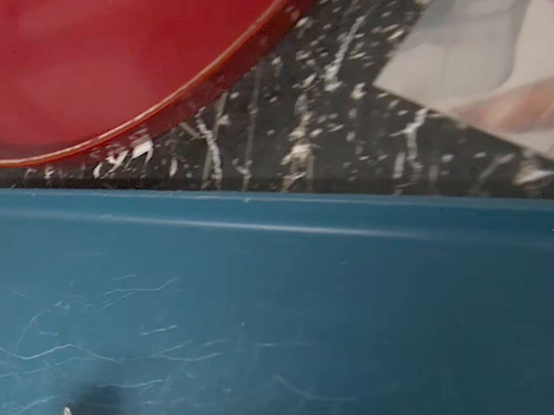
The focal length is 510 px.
**Question:** Find the depth of the point at <118, 276>. [centimetres] Leave out the unit.
**Answer:** 19.4

**Question:** Estimate how far from the lens the point at <540, 197> is. [centimetres] Leave out the unit.
**Answer:** 17.6

**Question:** Please tell me whether the point at <434, 159> or the point at <157, 3> is farther from the camera.
**Answer:** point at <157, 3>

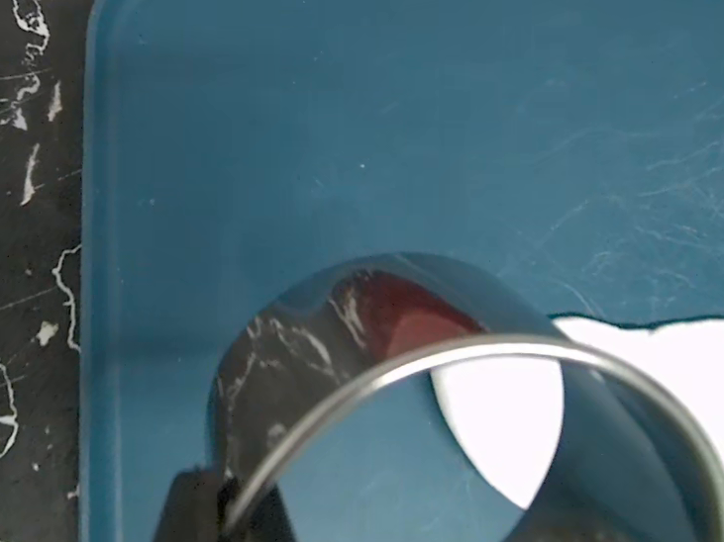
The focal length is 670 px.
**Question:** Find the depth of the point at <654, 114>. [centimetres] Leave out the unit.
**Answer:** 24.9

**Question:** Estimate how far from the lens the point at <634, 340> is. [centimetres] Leave out the unit.
**Answer:** 23.6

**Question:** Please tell me whether the point at <437, 144> or the point at <124, 335> is farther from the camera.
**Answer:** point at <437, 144>

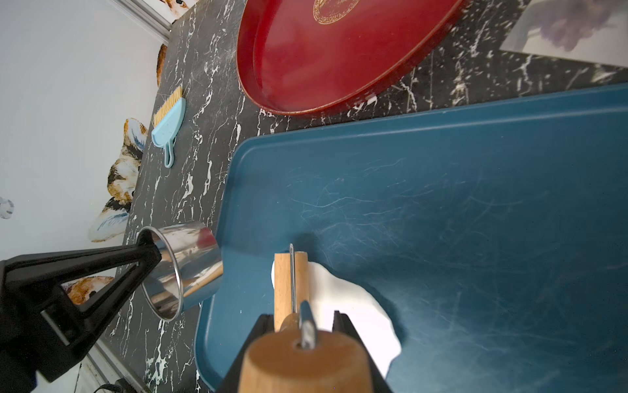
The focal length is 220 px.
**Question:** Find the depth of the wooden roller seen at <284, 282>. [centimetres] Leave out the unit.
**Answer:** 16.8

**Question:** Estimate how far from the lens the point at <199, 347> is. [centimetres] Leave out the unit.
**Answer:** 26.0

**Question:** Please tell me whether the point at <295, 69> or the point at <496, 188> is farther from the camera.
**Answer:** point at <295, 69>

